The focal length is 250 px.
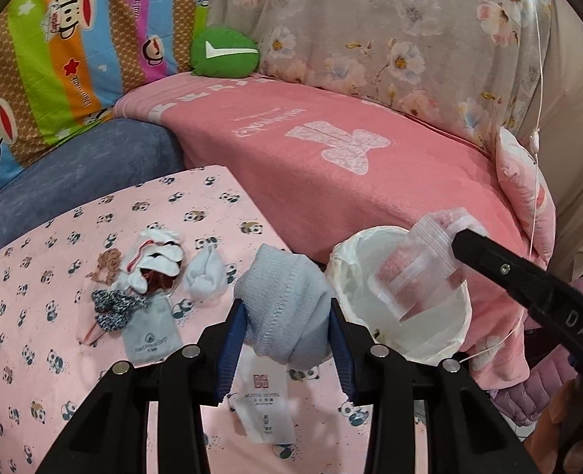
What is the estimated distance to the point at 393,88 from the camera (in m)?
0.80

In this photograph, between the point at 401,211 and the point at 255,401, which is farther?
the point at 401,211

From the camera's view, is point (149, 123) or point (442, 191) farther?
point (149, 123)

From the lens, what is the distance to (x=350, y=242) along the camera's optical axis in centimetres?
36.4

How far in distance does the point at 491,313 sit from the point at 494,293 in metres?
0.05

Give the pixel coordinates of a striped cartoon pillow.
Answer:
[61, 60]

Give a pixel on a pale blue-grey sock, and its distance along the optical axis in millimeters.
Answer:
(285,299), 103 millimeters

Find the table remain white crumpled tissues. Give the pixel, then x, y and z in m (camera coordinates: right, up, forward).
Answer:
(161,256), at (-0.164, -0.025, 0.279)

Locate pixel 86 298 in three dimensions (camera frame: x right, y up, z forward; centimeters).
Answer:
(-27.0, -8.0, 23.2)

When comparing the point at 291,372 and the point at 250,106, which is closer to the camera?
the point at 291,372

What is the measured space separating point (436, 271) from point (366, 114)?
0.80m

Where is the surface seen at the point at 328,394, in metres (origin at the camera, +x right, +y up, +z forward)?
(0.041, -0.170, 0.226)

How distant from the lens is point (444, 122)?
765 mm

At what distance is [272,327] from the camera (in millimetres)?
101

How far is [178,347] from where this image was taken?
23.3cm

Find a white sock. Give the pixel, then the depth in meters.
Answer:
(206, 276), 0.261 meters

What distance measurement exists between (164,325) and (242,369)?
0.10 m

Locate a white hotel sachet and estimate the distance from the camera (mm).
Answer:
(265, 403), 212 mm

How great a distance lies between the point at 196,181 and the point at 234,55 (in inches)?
35.29

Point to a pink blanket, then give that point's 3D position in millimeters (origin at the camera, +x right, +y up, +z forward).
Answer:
(360,171), at (139, 131, 470)

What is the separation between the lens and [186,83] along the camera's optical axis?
83.5 centimetres

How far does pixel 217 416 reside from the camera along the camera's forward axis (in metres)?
0.19

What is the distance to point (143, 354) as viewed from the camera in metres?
0.22
